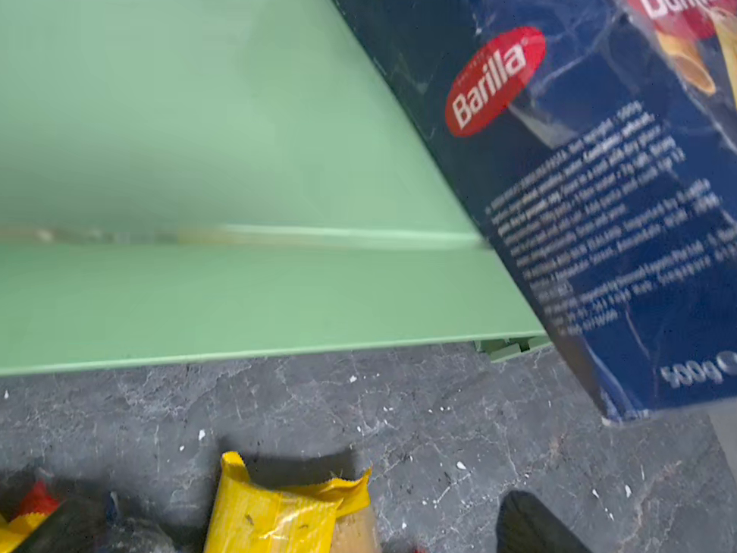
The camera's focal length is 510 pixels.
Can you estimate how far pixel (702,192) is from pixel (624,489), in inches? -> 20.7 inches.
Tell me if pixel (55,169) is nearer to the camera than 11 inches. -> Yes.
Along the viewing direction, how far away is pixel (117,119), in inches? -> 4.8 inches.
